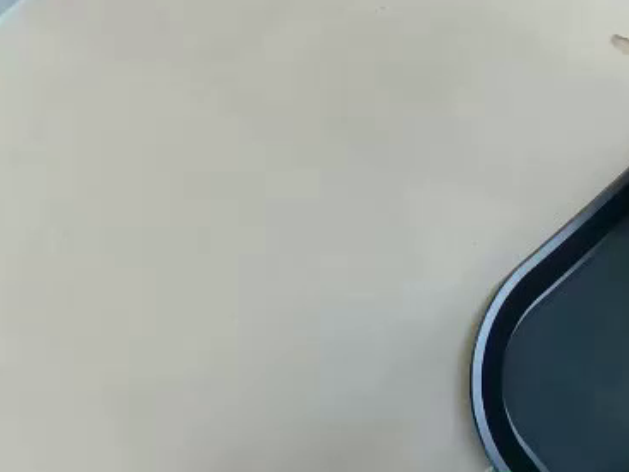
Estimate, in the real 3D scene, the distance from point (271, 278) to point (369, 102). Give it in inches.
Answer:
3.7 inches.
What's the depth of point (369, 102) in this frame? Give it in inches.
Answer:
11.1 inches.
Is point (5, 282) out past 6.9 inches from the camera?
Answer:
Yes.
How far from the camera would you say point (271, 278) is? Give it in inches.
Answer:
10.2 inches.
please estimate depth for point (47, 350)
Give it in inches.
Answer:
10.3 inches.
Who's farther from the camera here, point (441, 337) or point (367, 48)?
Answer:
Point (367, 48).
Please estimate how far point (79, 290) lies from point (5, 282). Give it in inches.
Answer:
1.7 inches.
